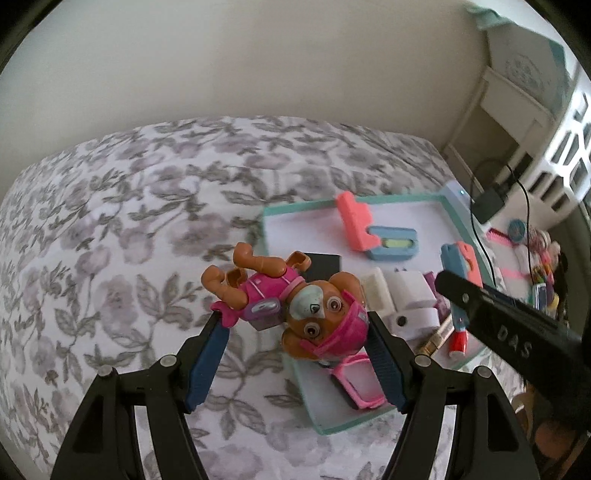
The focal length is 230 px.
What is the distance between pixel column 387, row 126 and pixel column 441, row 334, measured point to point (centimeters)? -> 49 centimeters
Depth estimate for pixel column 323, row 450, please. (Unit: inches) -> 6 inches
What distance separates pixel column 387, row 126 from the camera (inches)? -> 19 inches
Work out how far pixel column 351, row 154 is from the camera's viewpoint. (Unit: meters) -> 0.38 meters
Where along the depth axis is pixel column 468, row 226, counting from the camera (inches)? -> 13 inches
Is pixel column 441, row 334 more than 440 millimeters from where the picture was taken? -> No
